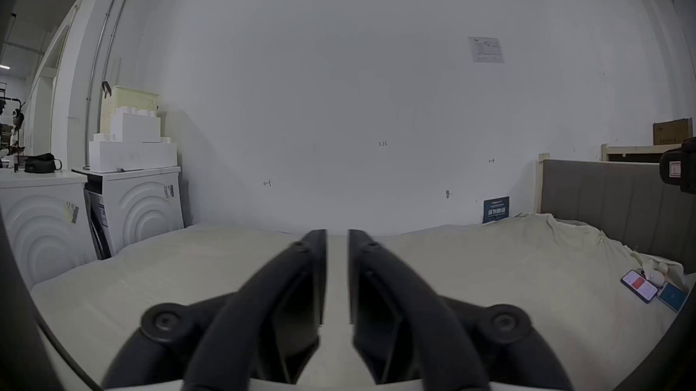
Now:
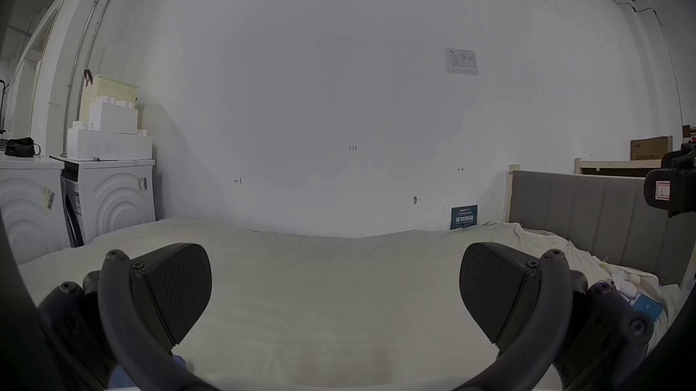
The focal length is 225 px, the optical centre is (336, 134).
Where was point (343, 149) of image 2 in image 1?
[372, 145]
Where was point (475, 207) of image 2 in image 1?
[506, 199]
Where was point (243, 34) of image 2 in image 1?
[261, 35]
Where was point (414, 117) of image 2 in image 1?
[442, 109]
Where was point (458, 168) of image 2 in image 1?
[488, 160]
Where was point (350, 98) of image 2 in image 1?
[377, 94]
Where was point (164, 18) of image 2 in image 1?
[179, 24]
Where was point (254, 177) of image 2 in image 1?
[283, 178]
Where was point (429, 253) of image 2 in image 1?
[465, 248]
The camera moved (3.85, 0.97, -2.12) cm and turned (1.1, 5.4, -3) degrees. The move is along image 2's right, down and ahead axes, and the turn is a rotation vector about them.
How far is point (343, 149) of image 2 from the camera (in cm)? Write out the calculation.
Match in image 1: (372, 145)
Lens distortion: small
Without the rotation = (372, 145) rotated by (-1.1, -5.4, 3) degrees = (350, 150)
Parallax in x = 350 − 343 = 7 px, too small to triangulate
Depth by eye ≈ 116.4 cm
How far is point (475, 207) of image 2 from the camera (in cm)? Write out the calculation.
Match in image 1: (506, 199)
Lens distortion: too large to triangulate
Depth by eye ≈ 109.3 cm
